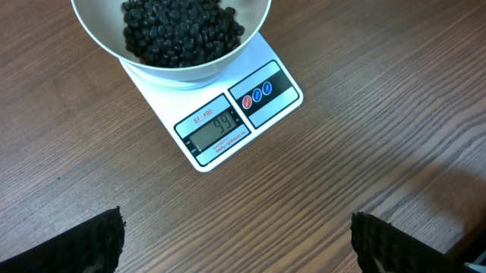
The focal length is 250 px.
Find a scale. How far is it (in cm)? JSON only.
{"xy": [216, 111], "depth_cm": 27.3}
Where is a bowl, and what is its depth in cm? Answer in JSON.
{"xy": [100, 14], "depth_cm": 22.1}
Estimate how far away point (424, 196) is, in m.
0.301
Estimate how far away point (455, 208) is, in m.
0.302
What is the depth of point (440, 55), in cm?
33.4
